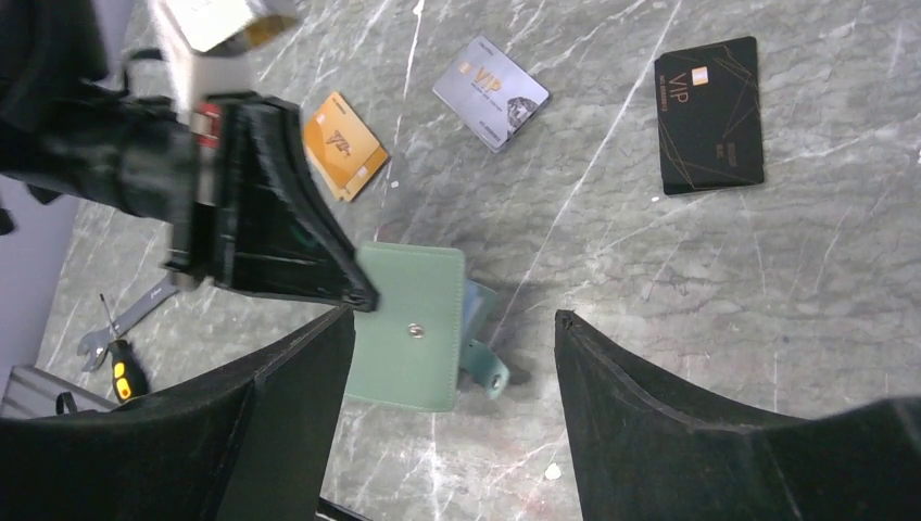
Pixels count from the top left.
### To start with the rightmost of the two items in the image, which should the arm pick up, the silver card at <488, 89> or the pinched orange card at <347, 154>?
the silver card

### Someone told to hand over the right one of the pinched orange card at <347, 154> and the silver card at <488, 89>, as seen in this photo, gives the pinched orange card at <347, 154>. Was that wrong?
yes

